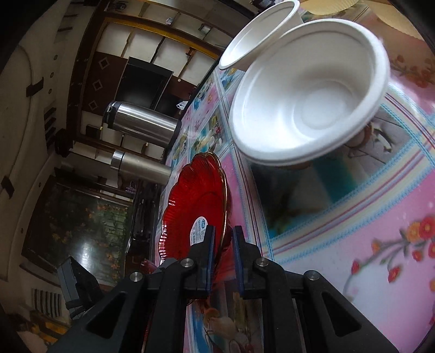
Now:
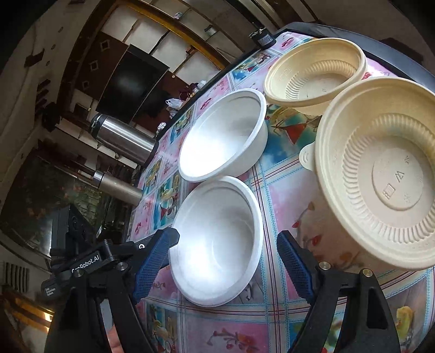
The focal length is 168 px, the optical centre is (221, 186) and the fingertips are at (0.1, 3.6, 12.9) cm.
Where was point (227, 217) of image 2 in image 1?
[303, 87]
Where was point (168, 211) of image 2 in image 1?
[210, 150]
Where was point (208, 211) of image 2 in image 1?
[279, 80]
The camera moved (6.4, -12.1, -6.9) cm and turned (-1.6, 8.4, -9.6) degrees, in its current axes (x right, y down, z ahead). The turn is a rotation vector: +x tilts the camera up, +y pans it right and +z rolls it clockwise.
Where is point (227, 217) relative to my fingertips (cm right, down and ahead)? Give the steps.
In image 1: (303, 87)
Lens distortion: too large to triangulate
Estimated depth ≈ 18.9 cm
Right of the camera = (x - centre x) × depth / focal length = (227 - 221) × 18.9 / 168 = 0.7 cm
Down from the camera = (y - centre y) × depth / focal length = (217 - 186) × 18.9 / 168 = 3.5 cm
Offset = (right, down, depth) - fingertips = (0.7, 3.5, 18.9) - (0.1, 3.6, 12.9) = (0.6, -0.1, 6.0) cm
Between the fingers? no
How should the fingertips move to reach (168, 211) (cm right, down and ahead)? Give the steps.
In image 1: (210, 150)
Lens distortion: small
With the camera's turn undone = (210, 150) rotated by (1.6, -8.4, 9.6) degrees = (192, 141)
Shift in y = 141 - 211 = -70 px
Pixels from centre = 141 - 186 = -45 px
Depth = (focal length × move down - pixels from centre × move ahead) / shift = (168 × (-12.1) - (-45) × (-6.9)) / (-70) = (-2032.8 - 310.5) / (-70) = -2343.3 / (-70) = 33.5 cm
Right of the camera ≈ -11.1 cm
Down from the camera ≈ 5.1 cm
Offset = (right, down, depth) - fingertips = (-11.1, 5.1, 33.5) - (0.1, 3.6, 12.9) = (-11.2, 1.5, 20.6) cm
Between the fingers? no
